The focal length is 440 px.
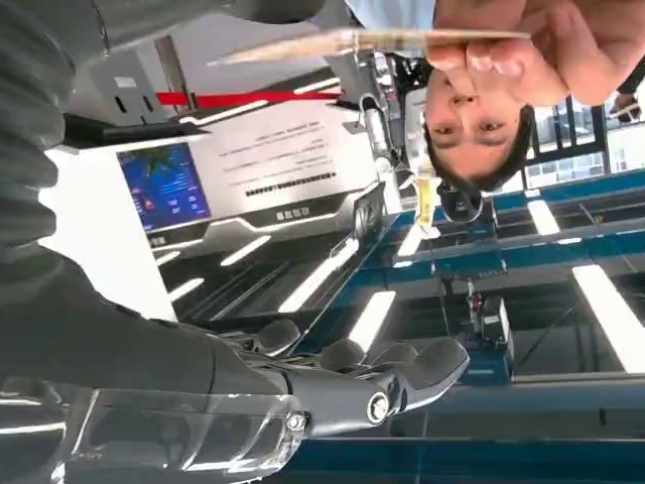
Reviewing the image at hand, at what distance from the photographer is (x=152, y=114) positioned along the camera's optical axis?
1348 mm

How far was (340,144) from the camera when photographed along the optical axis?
536.2 centimetres

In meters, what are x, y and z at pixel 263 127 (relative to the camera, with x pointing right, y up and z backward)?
(-0.719, 1.413, -5.452)

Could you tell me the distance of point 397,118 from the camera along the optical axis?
1.938 meters

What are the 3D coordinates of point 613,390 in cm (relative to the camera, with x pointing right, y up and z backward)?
(127.5, -65.3, -181.4)

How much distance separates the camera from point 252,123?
546.7 centimetres

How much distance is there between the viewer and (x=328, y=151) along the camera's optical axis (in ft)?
17.604

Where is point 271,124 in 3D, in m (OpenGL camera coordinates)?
(-0.619, 1.450, -5.446)

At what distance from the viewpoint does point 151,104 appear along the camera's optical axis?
4.431 ft

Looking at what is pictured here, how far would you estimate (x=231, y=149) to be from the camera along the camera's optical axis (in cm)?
547.9

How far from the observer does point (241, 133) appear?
5476 mm

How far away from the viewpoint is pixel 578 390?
6.125 ft
